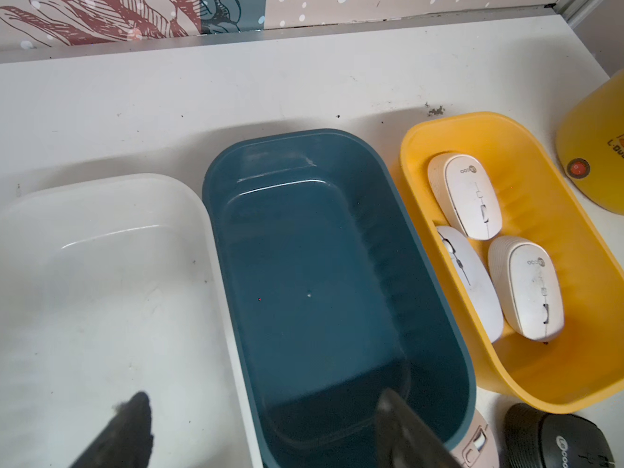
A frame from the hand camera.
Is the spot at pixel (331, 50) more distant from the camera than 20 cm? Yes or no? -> Yes
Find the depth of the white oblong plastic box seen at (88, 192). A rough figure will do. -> 22 cm
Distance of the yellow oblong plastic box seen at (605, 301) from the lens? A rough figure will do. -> 34 cm
